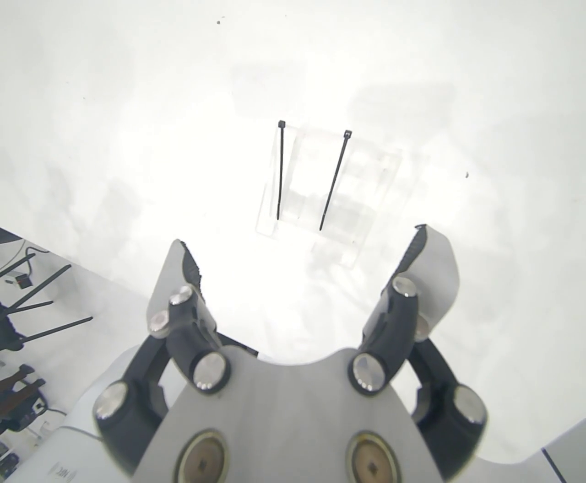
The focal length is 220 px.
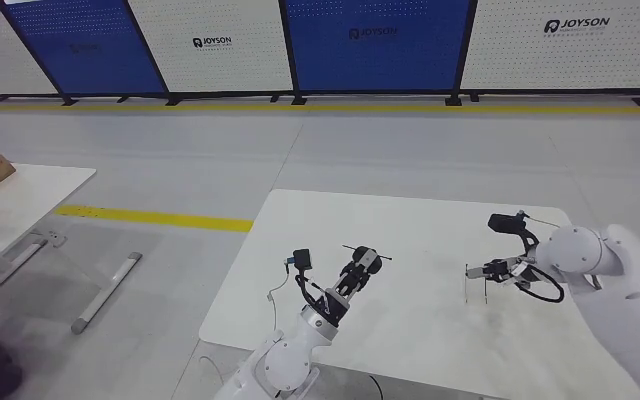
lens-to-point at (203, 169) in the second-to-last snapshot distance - 9.0 in
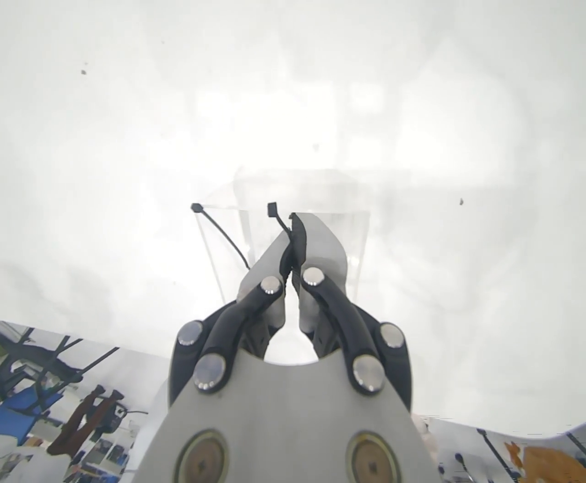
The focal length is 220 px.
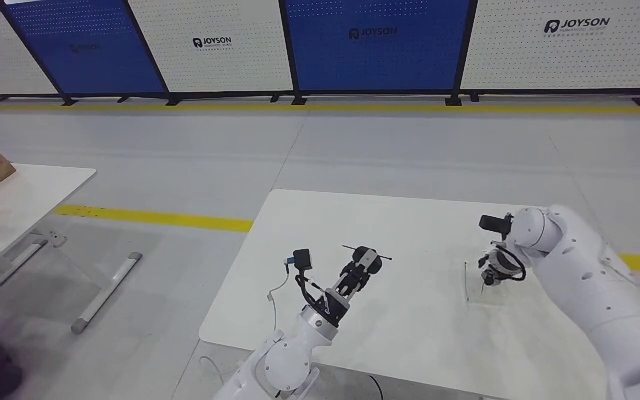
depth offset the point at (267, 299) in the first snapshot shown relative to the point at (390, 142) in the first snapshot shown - 3.4 in
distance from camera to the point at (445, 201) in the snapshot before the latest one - 5.0 in
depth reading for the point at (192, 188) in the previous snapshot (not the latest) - 6.1 in
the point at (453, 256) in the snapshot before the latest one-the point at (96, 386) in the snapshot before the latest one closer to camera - the point at (453, 256) in the snapshot before the latest one
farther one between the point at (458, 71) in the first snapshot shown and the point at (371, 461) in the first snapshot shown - the point at (458, 71) in the first snapshot shown
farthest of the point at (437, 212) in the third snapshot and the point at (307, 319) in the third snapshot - the point at (437, 212) in the third snapshot
